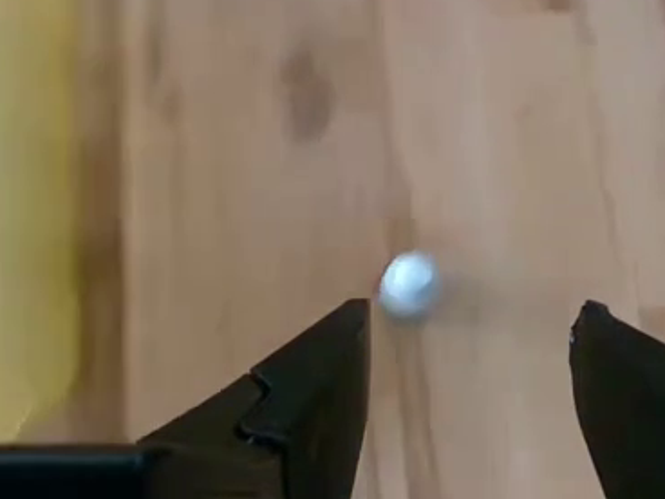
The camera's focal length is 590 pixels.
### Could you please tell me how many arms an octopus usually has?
Eight arms

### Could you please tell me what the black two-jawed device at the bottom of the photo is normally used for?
It is a gripper, normally used for grasping and moving objects.

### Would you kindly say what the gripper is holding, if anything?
The gripper's jaws are open, and it doesn't appear to be holding anything.

### I'm trying to figure out how much farther back the spot at (409, 282) is than the surface at (593, 431). Any idea? Answer in cm.
9.1 centimetres

### How much distance separates the camera from the surface at (143, 46)? Answer in cm.
23.5 centimetres

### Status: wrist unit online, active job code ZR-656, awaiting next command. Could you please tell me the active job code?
The active job code is ZR-656.

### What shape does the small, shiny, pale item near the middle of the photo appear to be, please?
Roughly round

